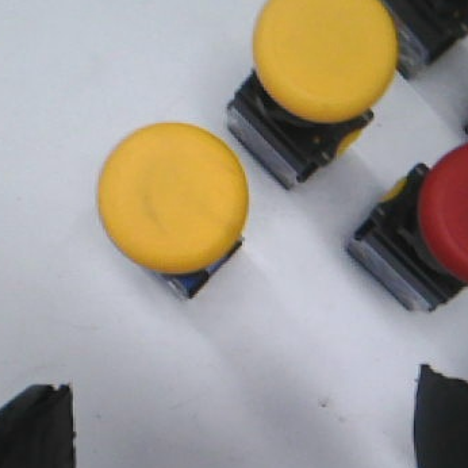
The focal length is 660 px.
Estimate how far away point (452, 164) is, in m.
0.17
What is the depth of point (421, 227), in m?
0.17
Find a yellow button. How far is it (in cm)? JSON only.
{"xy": [325, 31], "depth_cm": 17.1}
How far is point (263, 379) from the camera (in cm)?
23.4
